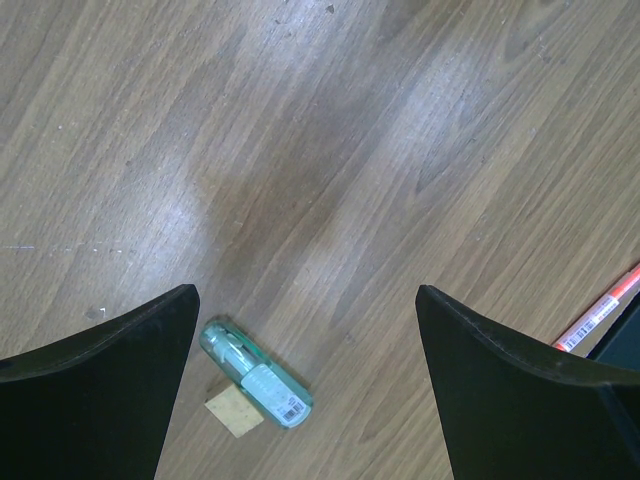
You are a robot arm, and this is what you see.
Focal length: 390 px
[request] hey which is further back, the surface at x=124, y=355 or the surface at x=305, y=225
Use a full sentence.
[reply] Of the surface at x=124, y=355 and the surface at x=305, y=225, the one with the larger depth is the surface at x=305, y=225.
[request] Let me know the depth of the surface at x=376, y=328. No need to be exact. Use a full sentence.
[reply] The surface at x=376, y=328 is at a depth of 25 centimeters.
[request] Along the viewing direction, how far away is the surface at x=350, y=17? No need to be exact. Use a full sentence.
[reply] The distance from the camera to the surface at x=350, y=17 comes out to 21 centimeters.
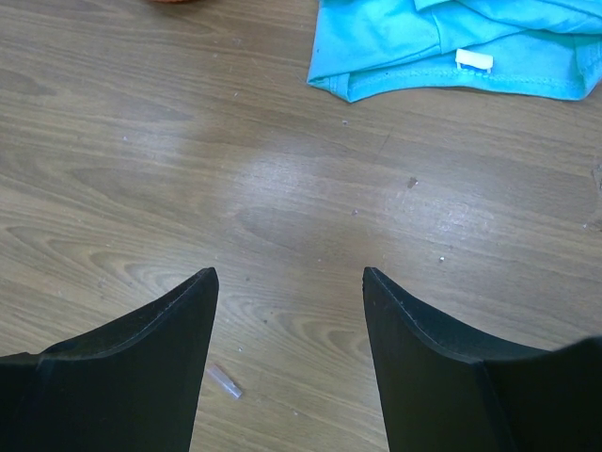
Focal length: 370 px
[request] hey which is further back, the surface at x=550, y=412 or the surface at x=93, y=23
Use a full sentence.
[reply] Of the surface at x=550, y=412 and the surface at x=93, y=23, the one with the larger depth is the surface at x=93, y=23.
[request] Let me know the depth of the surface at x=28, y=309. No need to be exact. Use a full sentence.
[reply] The surface at x=28, y=309 is at a depth of 33 centimeters.
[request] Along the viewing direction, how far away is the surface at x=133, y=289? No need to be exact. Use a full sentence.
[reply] The distance from the camera to the surface at x=133, y=289 comes out to 31 centimeters.
